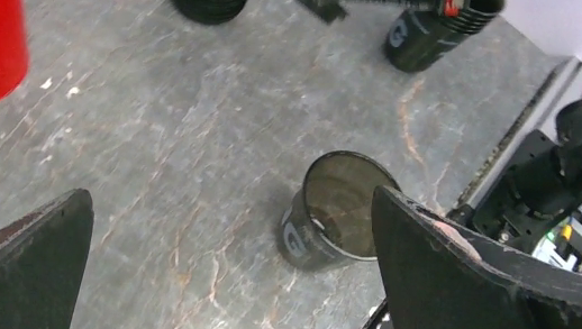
[request] please estimate depth for the surface at (311, 317)
(A) 273 mm
(B) 656 mm
(C) 423 mm
(D) 1016 mm
[reply] C
[request] Which one is closer up, the surface at (563, 38) or the surface at (214, 202)?
(A) the surface at (214, 202)
(B) the surface at (563, 38)
[reply] A
[request] At what distance from the camera does the surface at (126, 143) appear?
(A) 156 mm
(B) 424 mm
(C) 258 mm
[reply] B
[request] How far is the surface at (311, 317) away from the surface at (563, 38)?
(A) 280 mm
(B) 613 mm
[reply] B
[request] Measure the straight-line distance from the surface at (389, 226) to the surface at (29, 308).
(A) 44 mm
(B) 188 mm
(C) 91 mm
[reply] C
